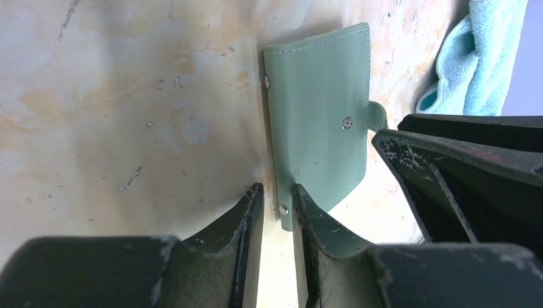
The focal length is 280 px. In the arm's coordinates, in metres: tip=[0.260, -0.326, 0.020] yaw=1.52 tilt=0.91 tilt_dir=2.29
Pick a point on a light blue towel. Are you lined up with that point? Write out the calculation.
Light blue towel: at (478, 52)
Where the gripper would land if it went straight down: (272, 188)
Gap right in the picture ≈ 0.275 m
Gap up in the picture ≈ 0.082 m
Picture right, in the arm's axes = (cos(yaw), sin(yaw)) = (cos(1.52), sin(1.52)) = (0.051, 0.999)
Picture up, in the arm's axes = (-sin(yaw), cos(yaw)) = (-0.999, 0.051)
Move = gap right × picture right + gap up × picture up = 0.275 × (0.051, 0.999) + 0.082 × (-0.999, 0.051) = (-0.068, 0.279) m
New position = tip + move = (0.260, -0.326) + (-0.068, 0.279) = (0.192, -0.047) m
Length of the move = √((-0.068)² + 0.279²) = 0.287 m
Lined up (within 0.02 m)? 0.287 ≥ 0.02, so no
